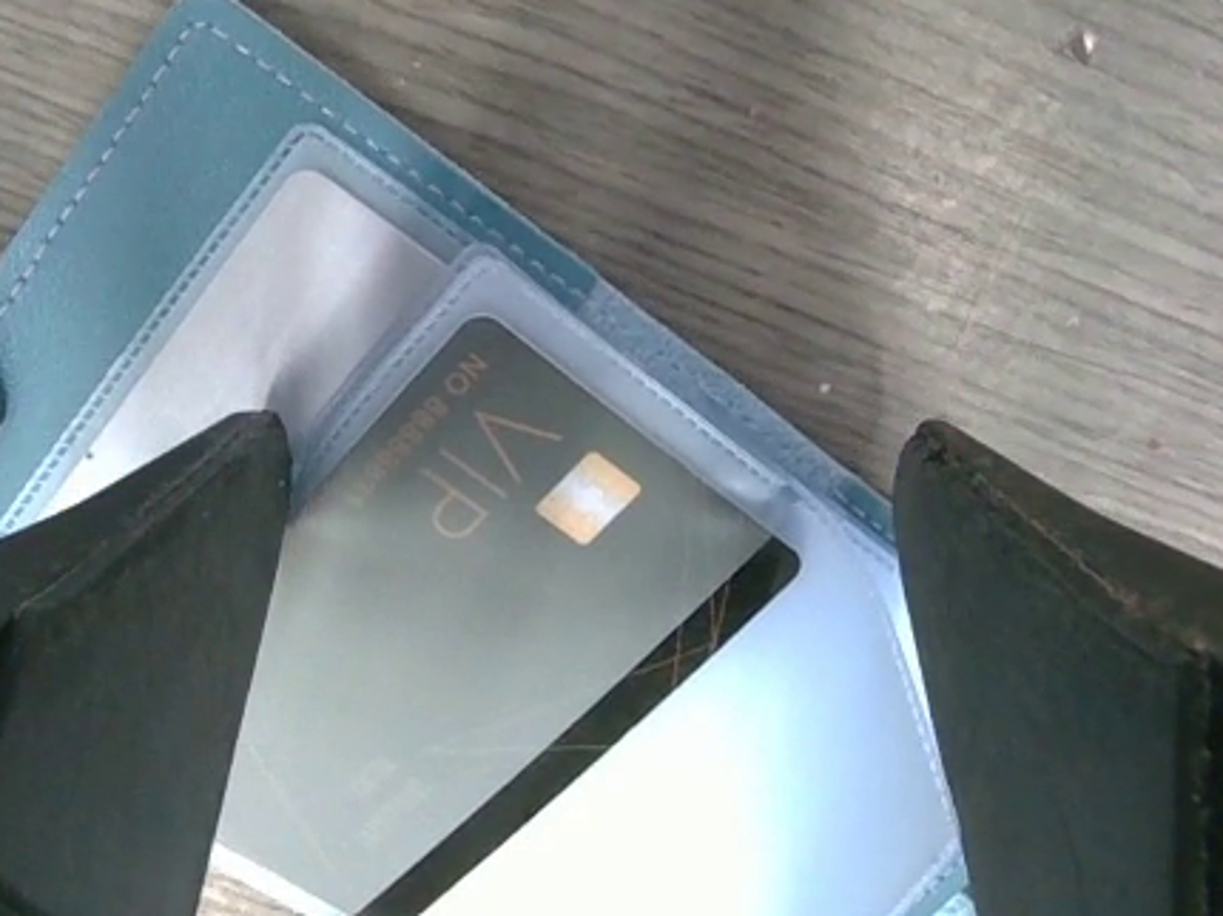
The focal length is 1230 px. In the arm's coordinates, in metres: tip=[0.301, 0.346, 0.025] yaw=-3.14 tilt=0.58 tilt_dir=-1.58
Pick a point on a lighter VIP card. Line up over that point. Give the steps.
Lighter VIP card: at (527, 570)
Going straight down, the gripper lands at: (583, 434)
Error right in the picture ≈ -0.007 m
Error up in the picture ≈ -0.020 m
Picture right, in the arm's axes = (cos(yaw), sin(yaw)) = (cos(-3.14), sin(-3.14)) = (-1.000, -0.002)
Picture up, in the arm's axes = (-sin(yaw), cos(yaw)) = (0.002, -1.000)
Move = error right × picture right + error up × picture up = -0.007 × (-1.000, -0.002) + (-0.020) × (0.002, -1.000) = (0.007, 0.020) m
Target = tip + move = (0.301, 0.346) + (0.007, 0.020) = (0.308, 0.366) m
Distance to move = √(0.007² + 0.020²) = 0.021 m
Lined up already (within 0.02 m)? 0.021 ≥ 0.02, so no
